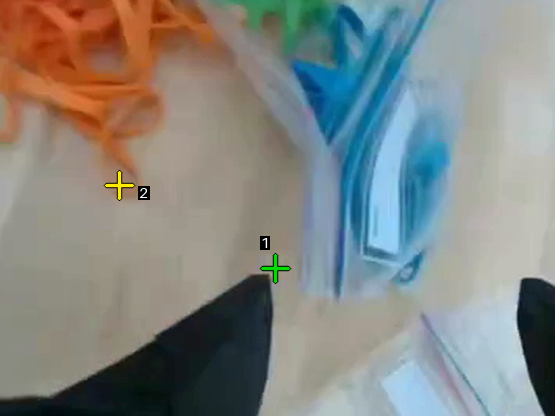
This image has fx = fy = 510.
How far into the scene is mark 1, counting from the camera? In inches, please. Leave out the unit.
9.1

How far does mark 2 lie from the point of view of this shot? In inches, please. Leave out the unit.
8.6

